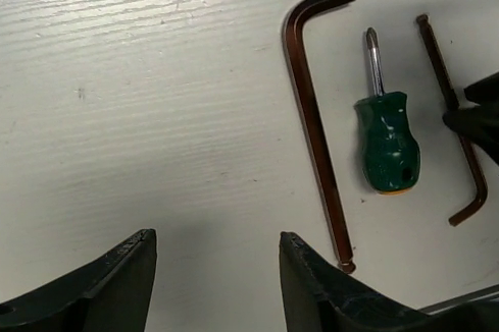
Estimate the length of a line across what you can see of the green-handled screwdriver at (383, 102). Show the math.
Actual size: about 9.6 cm
Edges: (373, 29), (396, 191)
Size in the image = sqrt((396 - 373)^2 + (191 - 29)^2) = 164 px
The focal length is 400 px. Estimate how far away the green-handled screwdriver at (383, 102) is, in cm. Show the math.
Distance from the camera = focal length * actual size / size in the image = 400 * 9.6 / 164 = 23.4 cm
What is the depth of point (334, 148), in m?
0.255
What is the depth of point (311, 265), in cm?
10.5
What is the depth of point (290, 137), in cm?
24.6
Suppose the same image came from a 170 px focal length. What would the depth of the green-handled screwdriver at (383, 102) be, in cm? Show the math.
Distance from the camera = focal length * actual size / size in the image = 170 * 9.6 / 164 = 10.0 cm
